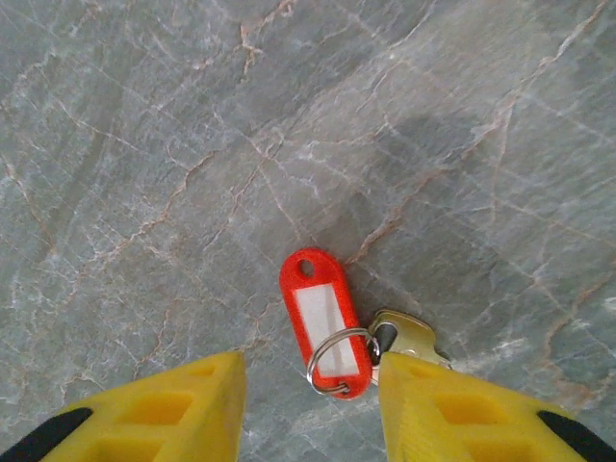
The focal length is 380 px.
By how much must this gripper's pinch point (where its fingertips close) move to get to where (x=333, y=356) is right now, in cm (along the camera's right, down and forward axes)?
(0.6, 0.4, 2.1)

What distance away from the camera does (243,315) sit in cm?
12.8

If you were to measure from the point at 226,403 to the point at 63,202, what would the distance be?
10.9 centimetres

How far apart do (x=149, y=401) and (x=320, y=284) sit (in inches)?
2.20

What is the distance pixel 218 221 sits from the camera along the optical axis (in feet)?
0.406

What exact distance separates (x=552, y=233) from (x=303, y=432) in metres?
0.101

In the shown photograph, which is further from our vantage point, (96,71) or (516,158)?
(96,71)

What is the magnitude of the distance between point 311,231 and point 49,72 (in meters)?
0.108

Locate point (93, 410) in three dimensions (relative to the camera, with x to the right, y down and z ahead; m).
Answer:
(-0.037, 0.031, 0.064)

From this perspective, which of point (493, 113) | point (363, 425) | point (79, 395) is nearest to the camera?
point (493, 113)

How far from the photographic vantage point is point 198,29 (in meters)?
0.113

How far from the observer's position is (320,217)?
4.49 inches

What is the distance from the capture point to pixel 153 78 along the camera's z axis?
12.1 centimetres

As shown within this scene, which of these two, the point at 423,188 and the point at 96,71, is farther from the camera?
the point at 96,71

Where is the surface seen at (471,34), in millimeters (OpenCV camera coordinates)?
(40, -49, 94)

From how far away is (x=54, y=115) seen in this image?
5.26 inches

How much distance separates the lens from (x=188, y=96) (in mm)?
118

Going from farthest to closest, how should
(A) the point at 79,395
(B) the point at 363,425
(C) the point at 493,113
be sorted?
(A) the point at 79,395 → (B) the point at 363,425 → (C) the point at 493,113

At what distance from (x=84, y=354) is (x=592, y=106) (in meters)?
0.190

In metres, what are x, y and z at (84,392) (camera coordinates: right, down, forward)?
(-0.095, 0.069, 0.156)

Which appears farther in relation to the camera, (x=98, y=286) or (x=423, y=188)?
(x=98, y=286)

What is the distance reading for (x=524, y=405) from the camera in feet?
0.214

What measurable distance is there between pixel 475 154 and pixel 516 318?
0.047 metres

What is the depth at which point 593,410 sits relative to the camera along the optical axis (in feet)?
0.337

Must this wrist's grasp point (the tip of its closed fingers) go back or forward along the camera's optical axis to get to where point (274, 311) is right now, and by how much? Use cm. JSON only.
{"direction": "forward", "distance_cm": 3.1}

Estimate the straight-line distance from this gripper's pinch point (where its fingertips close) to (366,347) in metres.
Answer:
0.025

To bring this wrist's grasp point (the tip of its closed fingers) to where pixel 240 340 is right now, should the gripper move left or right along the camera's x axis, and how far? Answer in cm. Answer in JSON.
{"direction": "left", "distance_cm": 2.5}
